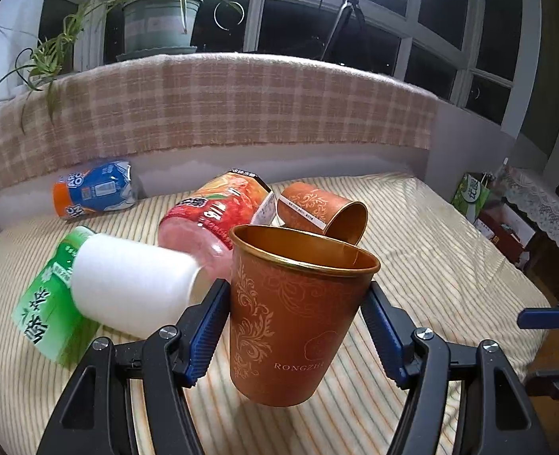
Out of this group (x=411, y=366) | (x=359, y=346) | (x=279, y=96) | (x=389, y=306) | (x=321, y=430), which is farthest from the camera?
(x=279, y=96)

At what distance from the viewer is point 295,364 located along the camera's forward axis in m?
0.094

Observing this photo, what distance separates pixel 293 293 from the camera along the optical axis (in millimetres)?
83

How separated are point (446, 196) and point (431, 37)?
1173 mm

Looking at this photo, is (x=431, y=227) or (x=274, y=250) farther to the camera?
(x=431, y=227)

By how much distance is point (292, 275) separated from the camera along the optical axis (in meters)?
0.082

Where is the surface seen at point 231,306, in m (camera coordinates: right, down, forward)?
(-0.022, 0.037, 0.108)

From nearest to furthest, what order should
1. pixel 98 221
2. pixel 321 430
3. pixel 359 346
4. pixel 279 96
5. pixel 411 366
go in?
pixel 411 366
pixel 321 430
pixel 359 346
pixel 98 221
pixel 279 96

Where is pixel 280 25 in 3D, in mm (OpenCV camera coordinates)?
(-13, -886, 806)

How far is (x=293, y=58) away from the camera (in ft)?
0.961

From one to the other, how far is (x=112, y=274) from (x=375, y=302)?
6.14 inches

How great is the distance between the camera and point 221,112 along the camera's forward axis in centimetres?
29.9

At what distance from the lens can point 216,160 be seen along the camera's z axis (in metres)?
0.344

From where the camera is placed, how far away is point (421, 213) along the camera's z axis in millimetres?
343

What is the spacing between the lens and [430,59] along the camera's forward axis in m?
1.090

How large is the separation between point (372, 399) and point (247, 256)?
155 mm

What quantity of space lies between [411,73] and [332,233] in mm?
1478

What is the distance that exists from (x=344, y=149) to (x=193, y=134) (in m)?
0.257

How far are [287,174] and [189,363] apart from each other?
0.364 meters

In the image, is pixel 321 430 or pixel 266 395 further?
pixel 321 430

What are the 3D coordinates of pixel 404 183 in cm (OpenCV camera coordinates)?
(23.7, -8.3, 41.7)

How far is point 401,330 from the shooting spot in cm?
7.5

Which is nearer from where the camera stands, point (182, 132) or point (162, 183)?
point (182, 132)
